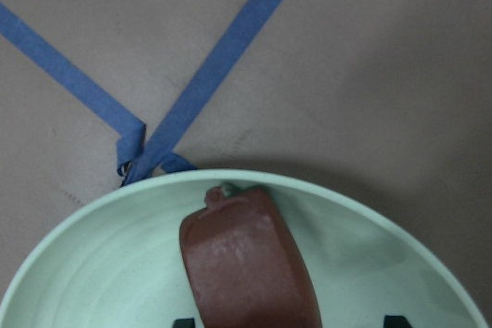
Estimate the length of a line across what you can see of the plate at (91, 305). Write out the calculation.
Physical size ~ 16.0 cm
Opposite edges: (8, 288), (462, 288)
Size in pixels = 462 - 8 = 454 px
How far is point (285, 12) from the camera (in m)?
0.15
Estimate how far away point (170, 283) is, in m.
0.18
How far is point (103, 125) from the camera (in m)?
0.17
